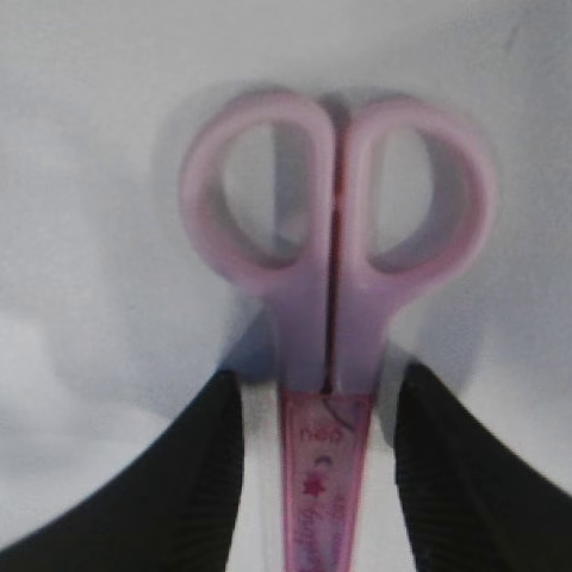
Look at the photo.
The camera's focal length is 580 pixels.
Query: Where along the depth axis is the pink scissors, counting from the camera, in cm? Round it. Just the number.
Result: 11
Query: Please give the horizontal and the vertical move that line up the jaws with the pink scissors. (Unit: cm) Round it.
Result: right by 0, then up by 2
